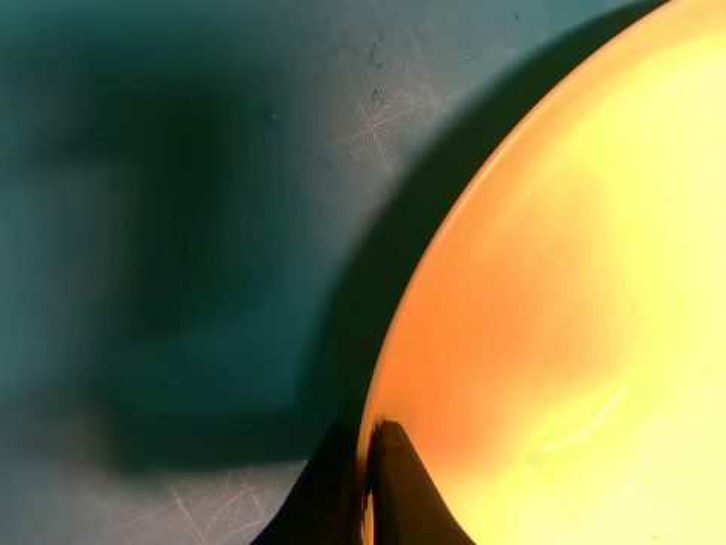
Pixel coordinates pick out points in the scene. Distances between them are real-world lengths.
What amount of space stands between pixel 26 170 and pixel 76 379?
36mm

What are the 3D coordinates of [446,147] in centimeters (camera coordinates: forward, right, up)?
(8.9, 1.5, 2.2)

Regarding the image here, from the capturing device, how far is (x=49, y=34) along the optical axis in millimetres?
74

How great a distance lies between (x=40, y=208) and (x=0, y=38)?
0.025 m

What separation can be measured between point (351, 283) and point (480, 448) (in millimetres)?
45

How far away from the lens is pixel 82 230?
0.080m

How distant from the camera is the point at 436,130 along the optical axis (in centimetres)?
8.8

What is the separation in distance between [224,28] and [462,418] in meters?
0.084

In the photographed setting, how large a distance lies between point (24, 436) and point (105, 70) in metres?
0.064

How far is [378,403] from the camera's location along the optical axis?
0.308ft

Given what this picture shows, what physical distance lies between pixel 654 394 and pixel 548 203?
0.168ft

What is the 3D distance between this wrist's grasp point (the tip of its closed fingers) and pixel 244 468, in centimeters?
2.3

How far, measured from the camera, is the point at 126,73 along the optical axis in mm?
77

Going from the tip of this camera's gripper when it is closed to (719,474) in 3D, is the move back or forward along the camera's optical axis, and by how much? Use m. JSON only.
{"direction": "forward", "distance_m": 0.021}

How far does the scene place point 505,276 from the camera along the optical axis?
9.6 cm

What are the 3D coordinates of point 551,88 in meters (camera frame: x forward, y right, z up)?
(0.089, 0.034, 0.033)

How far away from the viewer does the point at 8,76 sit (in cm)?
7.4

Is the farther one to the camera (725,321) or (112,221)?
(725,321)

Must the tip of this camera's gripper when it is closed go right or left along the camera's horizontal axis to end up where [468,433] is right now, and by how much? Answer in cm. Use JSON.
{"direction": "right", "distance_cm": 2.2}

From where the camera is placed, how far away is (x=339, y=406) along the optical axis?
9.6 centimetres

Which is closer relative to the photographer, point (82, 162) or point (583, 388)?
point (82, 162)

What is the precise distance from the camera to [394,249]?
3.55 inches

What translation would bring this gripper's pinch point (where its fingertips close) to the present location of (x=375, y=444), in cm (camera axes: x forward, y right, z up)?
(-0.5, 0.3, 0.2)

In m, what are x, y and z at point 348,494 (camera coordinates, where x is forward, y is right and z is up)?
(0.070, -0.002, -0.032)
